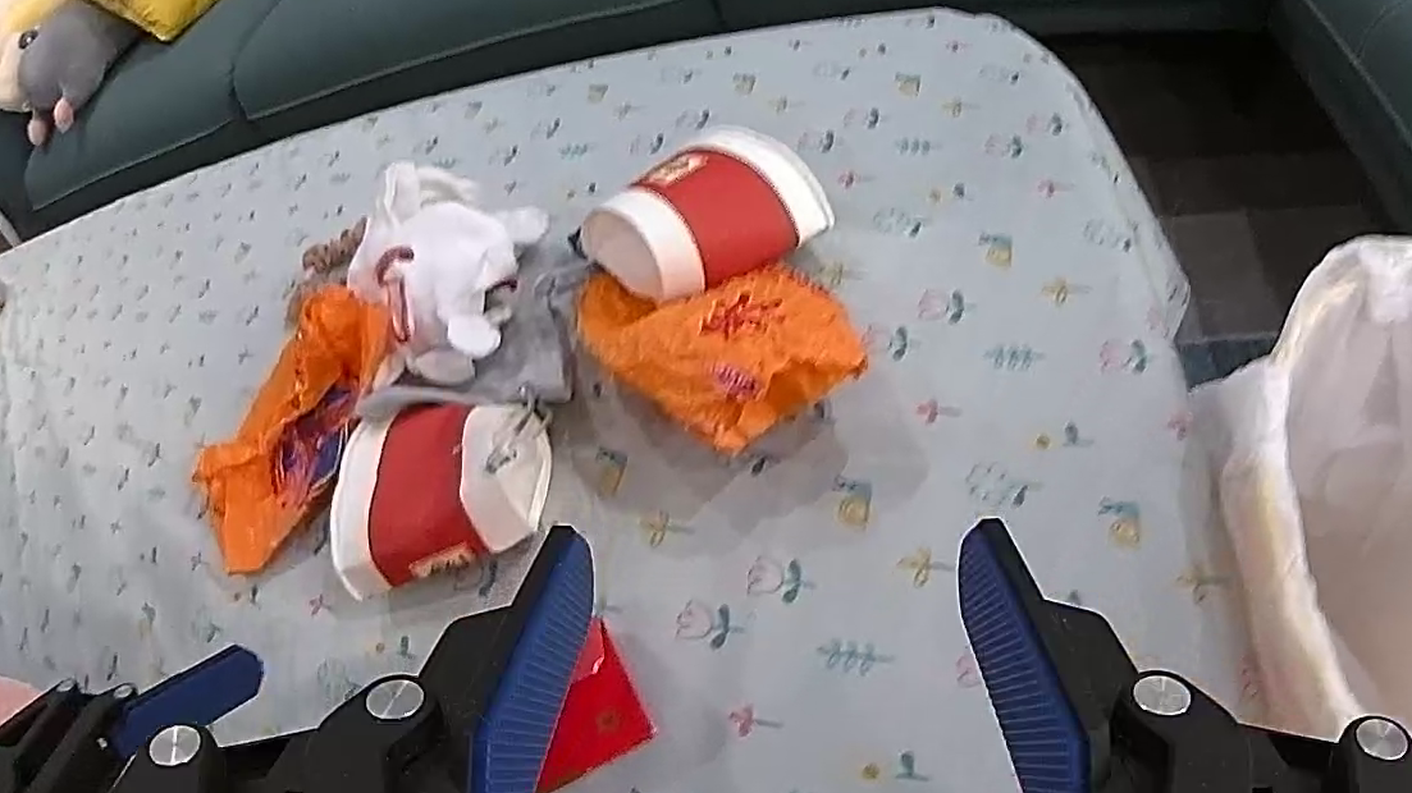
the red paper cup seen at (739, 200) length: 10 cm
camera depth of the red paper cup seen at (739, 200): 32 cm
